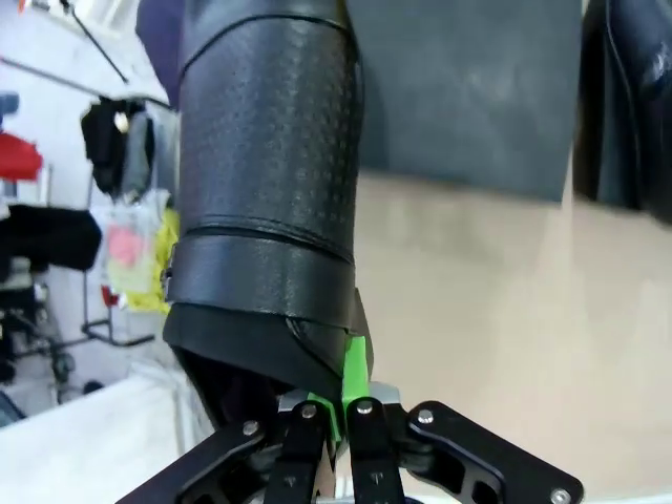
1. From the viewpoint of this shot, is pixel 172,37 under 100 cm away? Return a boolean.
true
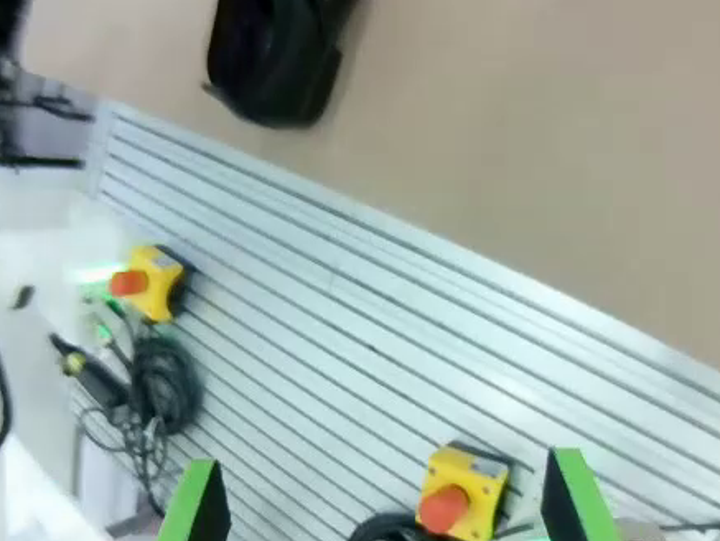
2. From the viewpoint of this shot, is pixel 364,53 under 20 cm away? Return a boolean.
false
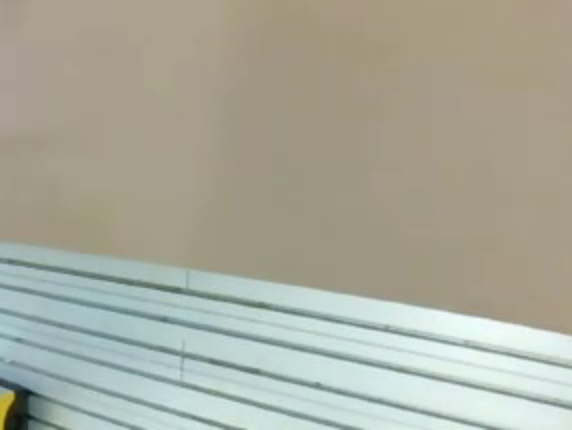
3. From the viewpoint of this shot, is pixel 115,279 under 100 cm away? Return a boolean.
true
